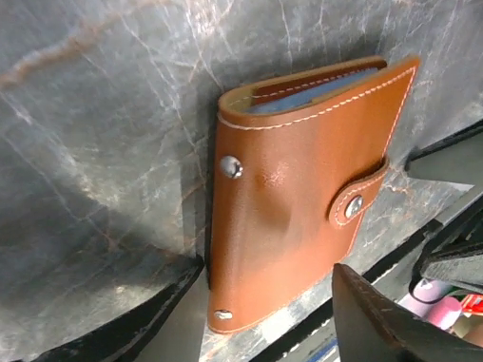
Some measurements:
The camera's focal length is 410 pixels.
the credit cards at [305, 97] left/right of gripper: right
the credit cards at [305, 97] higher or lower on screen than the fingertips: higher
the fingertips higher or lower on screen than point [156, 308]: higher
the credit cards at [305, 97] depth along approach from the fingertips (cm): 1.9
